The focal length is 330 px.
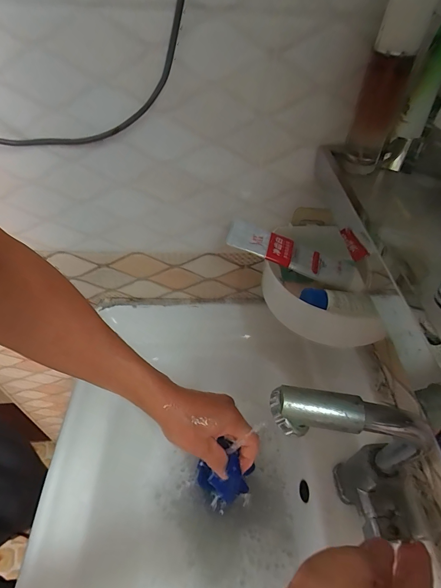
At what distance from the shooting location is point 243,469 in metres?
0.378

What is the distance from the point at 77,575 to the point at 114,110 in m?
0.559

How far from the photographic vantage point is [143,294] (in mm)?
598

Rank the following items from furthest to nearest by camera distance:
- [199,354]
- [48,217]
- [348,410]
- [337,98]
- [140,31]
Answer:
[199,354], [48,217], [337,98], [140,31], [348,410]

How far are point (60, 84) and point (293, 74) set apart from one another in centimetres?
25.3

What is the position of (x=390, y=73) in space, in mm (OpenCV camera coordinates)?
(165, -214, 317)

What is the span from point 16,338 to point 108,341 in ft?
0.276

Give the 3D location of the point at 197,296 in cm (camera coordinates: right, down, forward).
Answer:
(-4.3, 0.4, 60.9)

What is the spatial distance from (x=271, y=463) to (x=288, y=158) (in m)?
0.462

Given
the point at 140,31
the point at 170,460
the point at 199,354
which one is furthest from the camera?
the point at 199,354

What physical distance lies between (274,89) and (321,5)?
0.259 ft

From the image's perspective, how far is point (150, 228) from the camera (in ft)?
1.617

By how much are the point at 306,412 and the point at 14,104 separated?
17.40 inches

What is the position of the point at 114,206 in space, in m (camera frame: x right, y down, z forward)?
(-0.150, -0.124, 0.462)

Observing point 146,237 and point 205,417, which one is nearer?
point 205,417

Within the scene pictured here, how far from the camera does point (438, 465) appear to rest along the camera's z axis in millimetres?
374

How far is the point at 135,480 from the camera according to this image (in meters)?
0.504

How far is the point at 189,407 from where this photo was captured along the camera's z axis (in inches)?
14.06

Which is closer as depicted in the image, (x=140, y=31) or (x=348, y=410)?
(x=348, y=410)

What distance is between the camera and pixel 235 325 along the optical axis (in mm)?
605

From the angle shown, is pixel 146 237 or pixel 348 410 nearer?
pixel 348 410

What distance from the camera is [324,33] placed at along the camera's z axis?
33.6 cm

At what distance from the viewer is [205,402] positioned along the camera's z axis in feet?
1.208
